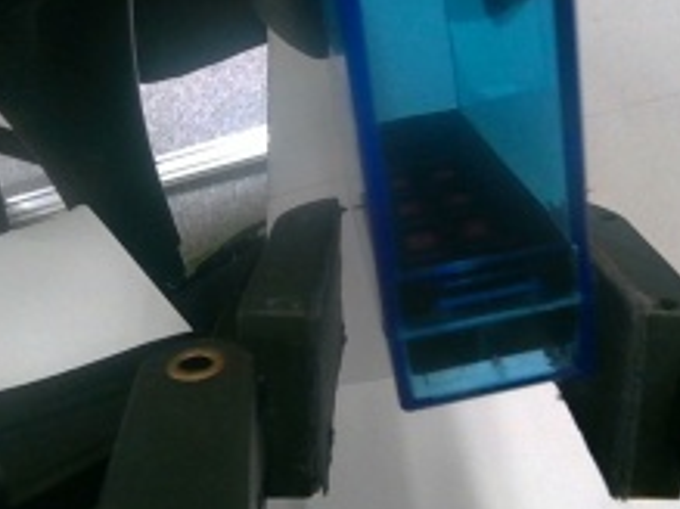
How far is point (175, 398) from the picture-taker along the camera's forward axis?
6.7 centimetres

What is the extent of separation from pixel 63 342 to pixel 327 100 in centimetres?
15.1

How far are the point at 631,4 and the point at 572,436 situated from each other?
0.674ft

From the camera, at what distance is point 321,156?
285 mm

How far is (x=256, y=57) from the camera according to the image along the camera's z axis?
1.570m

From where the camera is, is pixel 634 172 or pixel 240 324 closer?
pixel 240 324

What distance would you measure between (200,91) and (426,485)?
1474 mm

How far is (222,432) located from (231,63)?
1.612 m

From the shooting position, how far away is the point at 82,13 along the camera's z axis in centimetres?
35.4

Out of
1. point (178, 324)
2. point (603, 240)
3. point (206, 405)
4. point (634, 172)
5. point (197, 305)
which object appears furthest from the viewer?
point (197, 305)

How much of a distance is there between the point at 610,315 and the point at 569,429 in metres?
0.121

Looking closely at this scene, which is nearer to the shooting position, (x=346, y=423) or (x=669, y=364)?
(x=669, y=364)

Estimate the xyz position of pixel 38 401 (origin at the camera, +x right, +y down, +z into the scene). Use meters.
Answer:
(-0.104, 0.051, 0.244)

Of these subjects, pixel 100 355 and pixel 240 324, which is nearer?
pixel 240 324

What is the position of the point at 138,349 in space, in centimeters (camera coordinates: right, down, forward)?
(-7.9, 3.7, 27.5)

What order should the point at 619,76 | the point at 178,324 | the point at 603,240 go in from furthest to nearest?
the point at 178,324 → the point at 619,76 → the point at 603,240

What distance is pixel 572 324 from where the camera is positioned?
0.249 feet

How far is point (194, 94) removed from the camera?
1.555 meters

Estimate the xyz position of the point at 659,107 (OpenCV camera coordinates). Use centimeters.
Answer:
(12.3, -5.7, 24.9)

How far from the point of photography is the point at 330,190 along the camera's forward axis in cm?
27.2

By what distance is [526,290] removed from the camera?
75mm

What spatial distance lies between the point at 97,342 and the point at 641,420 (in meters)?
0.241

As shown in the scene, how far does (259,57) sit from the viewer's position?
156.5cm
